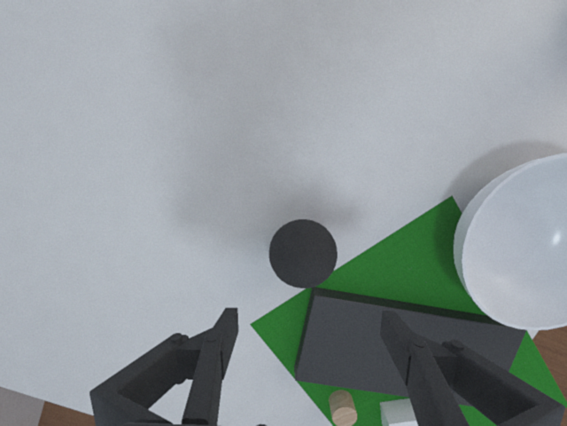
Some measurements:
viewer distance to the cylinder ... 11.7 inches.
viewer distance to point (x=127, y=211) ... 10.6 inches.
viewer distance to the bowl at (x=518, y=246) ... 10.9 inches.
viewer distance to the block at (x=398, y=413) ... 12.1 inches.
viewer distance to the ball ... 8.3 inches.
viewer distance to the box at (x=361, y=351) ... 11.1 inches.
point (x=338, y=96) axial distance ahead of gripper ... 6.0 inches.
